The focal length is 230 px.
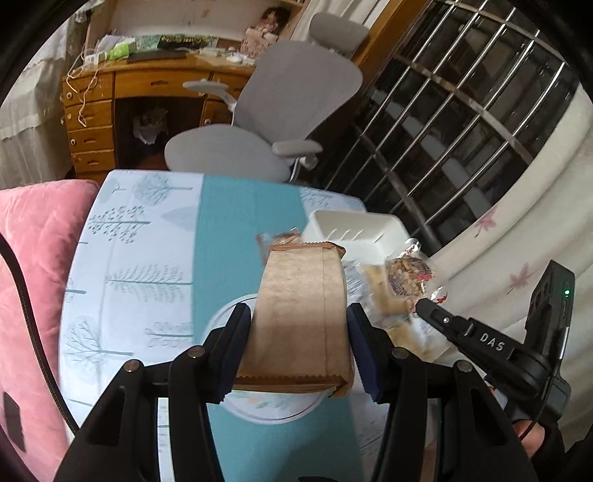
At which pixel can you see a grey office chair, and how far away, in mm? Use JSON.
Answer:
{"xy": [282, 100], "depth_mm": 771}

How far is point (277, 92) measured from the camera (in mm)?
768

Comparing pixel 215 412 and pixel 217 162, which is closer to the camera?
pixel 215 412

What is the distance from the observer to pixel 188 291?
314 millimetres

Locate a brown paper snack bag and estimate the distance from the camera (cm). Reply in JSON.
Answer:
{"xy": [298, 312], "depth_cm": 10.9}

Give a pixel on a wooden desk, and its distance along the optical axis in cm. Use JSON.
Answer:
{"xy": [148, 89], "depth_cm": 69.3}

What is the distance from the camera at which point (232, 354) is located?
7.8 cm

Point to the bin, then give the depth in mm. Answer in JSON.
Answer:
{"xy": [352, 226], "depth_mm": 469}

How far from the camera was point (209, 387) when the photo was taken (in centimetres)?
6.1

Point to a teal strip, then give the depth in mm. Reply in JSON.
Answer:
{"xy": [230, 230], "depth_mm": 405}

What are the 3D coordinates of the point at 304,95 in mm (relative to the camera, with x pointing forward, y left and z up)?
(726, -38, 600)

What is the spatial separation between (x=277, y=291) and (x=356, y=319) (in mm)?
44

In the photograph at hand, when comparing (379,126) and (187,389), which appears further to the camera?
(379,126)

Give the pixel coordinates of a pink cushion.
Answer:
(37, 260)

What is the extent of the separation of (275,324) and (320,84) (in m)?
0.892

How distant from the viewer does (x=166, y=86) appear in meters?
0.721

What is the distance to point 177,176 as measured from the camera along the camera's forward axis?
1.388 ft

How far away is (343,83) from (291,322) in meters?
0.868

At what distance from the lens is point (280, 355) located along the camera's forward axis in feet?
0.317

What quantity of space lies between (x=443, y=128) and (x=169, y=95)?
1.134 metres

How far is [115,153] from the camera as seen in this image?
89.7cm

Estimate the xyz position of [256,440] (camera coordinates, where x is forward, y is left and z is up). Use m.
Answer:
(0.229, 0.052, -0.258)

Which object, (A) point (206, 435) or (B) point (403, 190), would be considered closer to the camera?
(A) point (206, 435)
